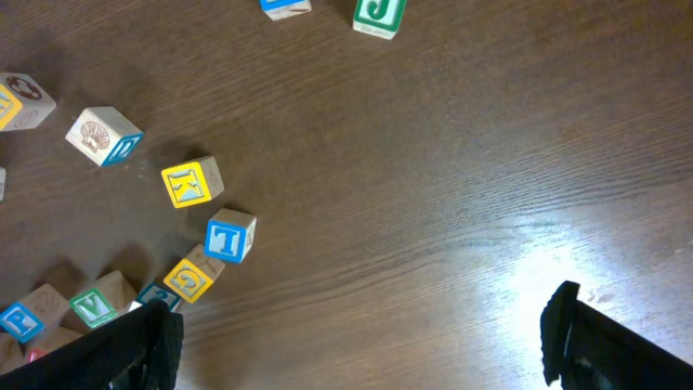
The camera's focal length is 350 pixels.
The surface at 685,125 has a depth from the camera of 10.9 inches.
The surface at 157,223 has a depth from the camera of 11.9 inches.
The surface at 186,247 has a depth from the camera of 12.1 inches.
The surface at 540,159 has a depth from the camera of 11.2 inches.
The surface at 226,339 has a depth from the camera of 13.1 inches.
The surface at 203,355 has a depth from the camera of 13.3 inches.
